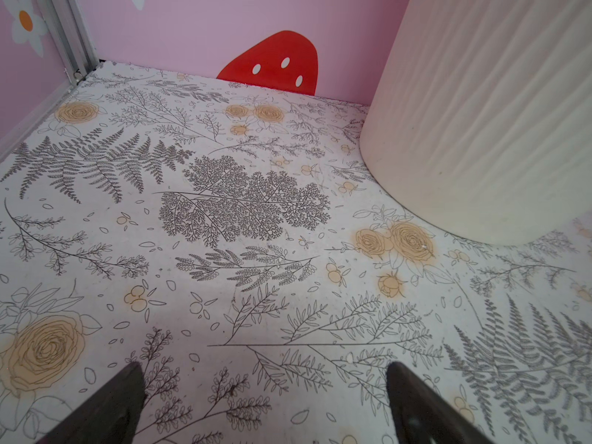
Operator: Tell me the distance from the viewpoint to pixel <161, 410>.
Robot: 12.3 centimetres
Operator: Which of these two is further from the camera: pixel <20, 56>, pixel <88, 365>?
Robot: Pixel <20, 56>
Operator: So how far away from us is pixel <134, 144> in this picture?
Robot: 23.9 centimetres
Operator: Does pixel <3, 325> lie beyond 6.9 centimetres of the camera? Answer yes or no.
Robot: Yes
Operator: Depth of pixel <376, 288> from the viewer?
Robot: 20.2 centimetres
